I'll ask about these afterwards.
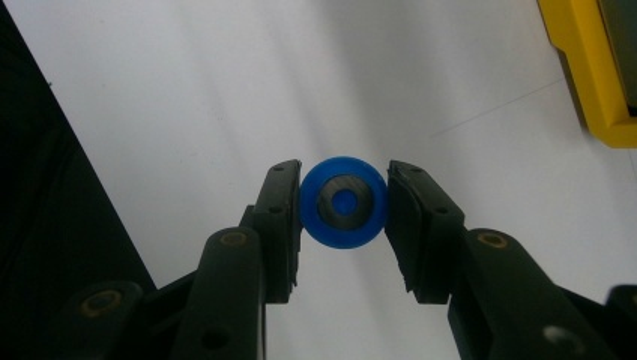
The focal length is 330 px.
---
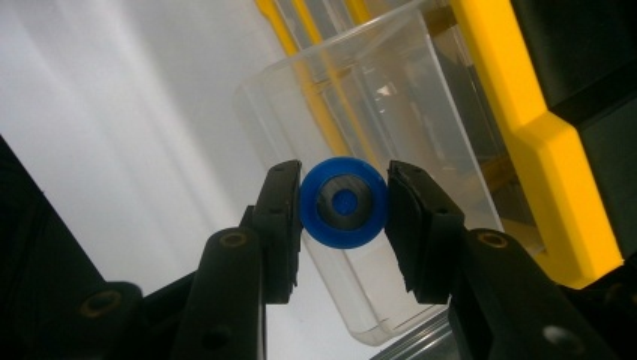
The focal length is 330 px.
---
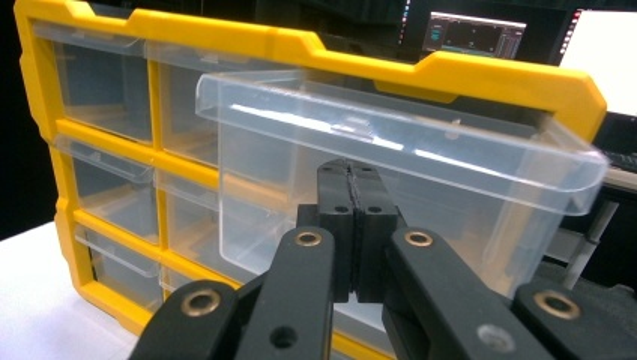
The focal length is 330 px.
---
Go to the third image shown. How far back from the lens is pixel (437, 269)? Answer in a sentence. The range from the camera to pixel (437, 269) is 65 millimetres.
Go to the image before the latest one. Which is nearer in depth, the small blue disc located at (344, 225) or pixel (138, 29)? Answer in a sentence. From the camera's viewpoint, the closer of the small blue disc located at (344, 225) and pixel (138, 29) is the small blue disc located at (344, 225).
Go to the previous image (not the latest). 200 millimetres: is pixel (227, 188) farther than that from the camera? yes
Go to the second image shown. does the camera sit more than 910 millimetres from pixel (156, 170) no
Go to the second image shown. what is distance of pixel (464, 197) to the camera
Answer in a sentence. The range from the camera to pixel (464, 197) is 160 millimetres.
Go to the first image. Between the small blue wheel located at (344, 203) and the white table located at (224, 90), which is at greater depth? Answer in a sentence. Between the small blue wheel located at (344, 203) and the white table located at (224, 90), the object deeper in the scene is the white table.
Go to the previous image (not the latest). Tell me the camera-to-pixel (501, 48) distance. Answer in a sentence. The camera sees pixel (501, 48) at a depth of 117 millimetres.
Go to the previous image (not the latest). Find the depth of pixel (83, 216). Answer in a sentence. Pixel (83, 216) sits 369 millimetres from the camera.
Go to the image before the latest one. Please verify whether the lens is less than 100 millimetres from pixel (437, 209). yes
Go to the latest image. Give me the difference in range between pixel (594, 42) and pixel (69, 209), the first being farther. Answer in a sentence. Depth-wise, pixel (594, 42) exceeds pixel (69, 209) by 886 millimetres.
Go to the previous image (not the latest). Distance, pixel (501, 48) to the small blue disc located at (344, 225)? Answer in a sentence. Measured in 3D, the distance from pixel (501, 48) to the small blue disc located at (344, 225) is 88 millimetres.
